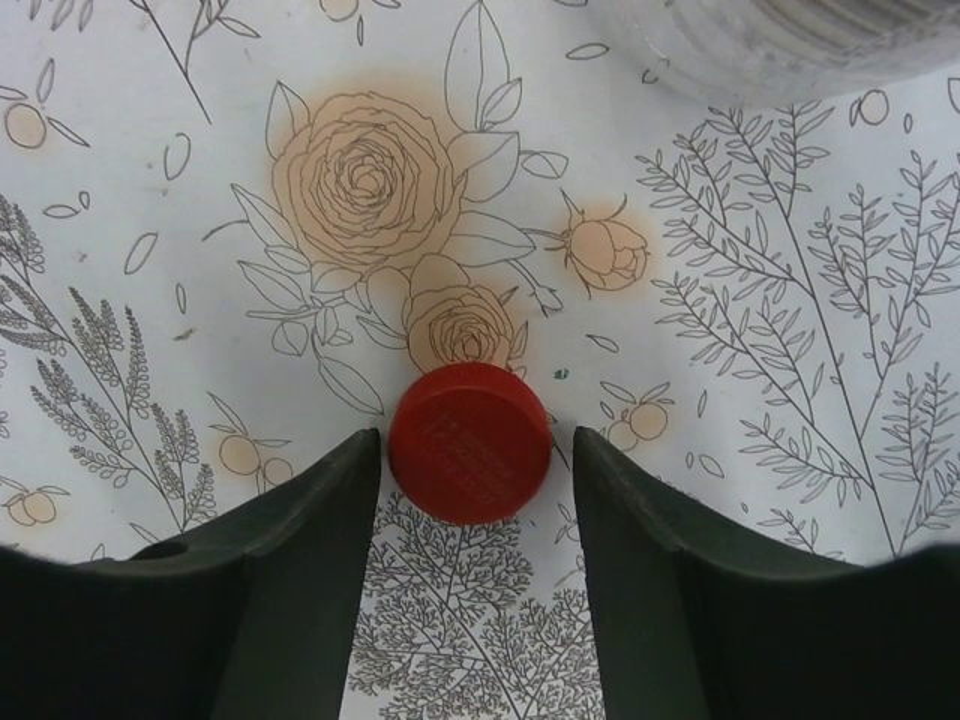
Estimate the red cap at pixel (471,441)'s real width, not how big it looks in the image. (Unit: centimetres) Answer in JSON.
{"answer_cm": 3.7}
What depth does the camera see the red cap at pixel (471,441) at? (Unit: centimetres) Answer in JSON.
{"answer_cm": 13.5}
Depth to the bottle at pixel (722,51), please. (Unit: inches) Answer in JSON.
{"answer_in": 4.9}
